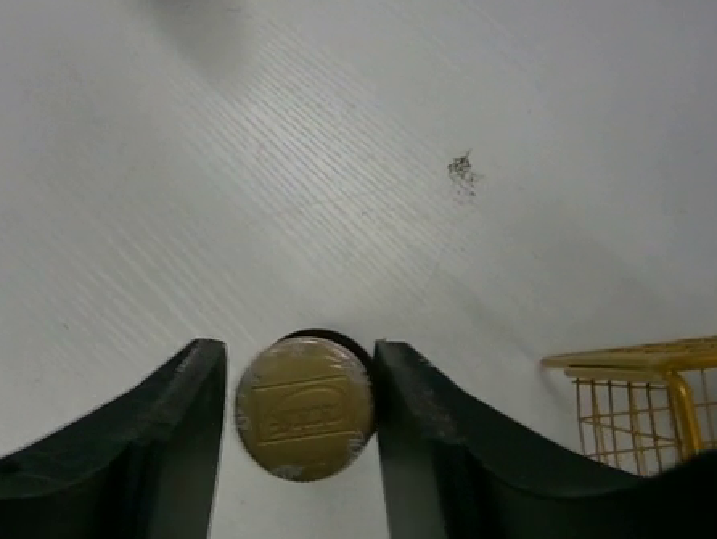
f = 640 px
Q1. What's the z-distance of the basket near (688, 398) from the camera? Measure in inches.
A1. 6.3 inches

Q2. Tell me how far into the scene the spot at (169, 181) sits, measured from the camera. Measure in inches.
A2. 11.1 inches

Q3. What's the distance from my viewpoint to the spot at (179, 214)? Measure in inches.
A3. 11.0 inches

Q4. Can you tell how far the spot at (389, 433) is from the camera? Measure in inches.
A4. 5.0 inches

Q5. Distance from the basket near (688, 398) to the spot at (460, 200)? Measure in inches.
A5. 5.6 inches

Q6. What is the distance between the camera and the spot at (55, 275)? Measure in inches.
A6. 10.8 inches

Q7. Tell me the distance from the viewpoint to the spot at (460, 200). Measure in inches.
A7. 11.2 inches

